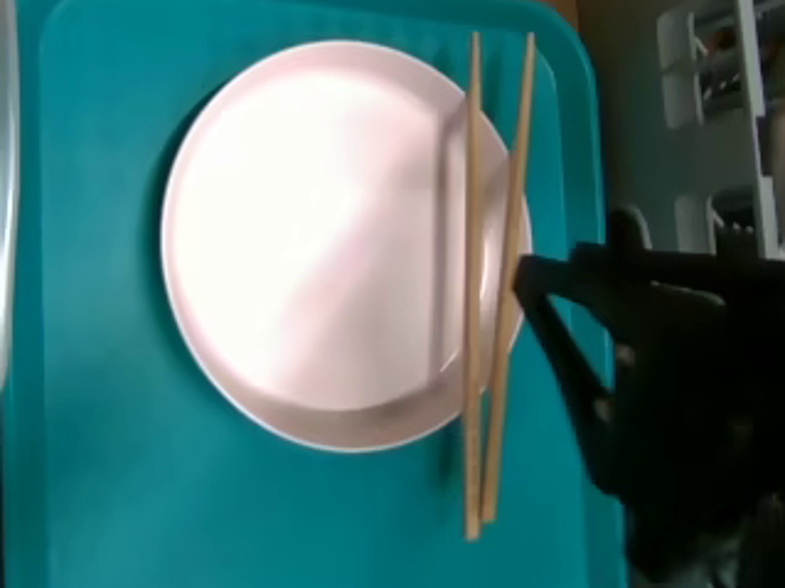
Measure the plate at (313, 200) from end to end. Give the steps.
True span ≈ 18.0 cm
Opposite edges: (312, 45), (312, 446)
Apparent span = 446 - 45 = 401 px
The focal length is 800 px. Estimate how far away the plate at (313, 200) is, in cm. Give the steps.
Distance = focal length × true span / apparent span = 800 × 18.0 / 401 = 35.9 cm
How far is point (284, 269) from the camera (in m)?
0.365
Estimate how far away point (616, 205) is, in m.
0.446
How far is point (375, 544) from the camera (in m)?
0.376
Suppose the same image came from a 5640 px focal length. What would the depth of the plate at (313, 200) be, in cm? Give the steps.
Distance = focal length × true span / apparent span = 5640 × 18.0 / 401 = 253.2 cm
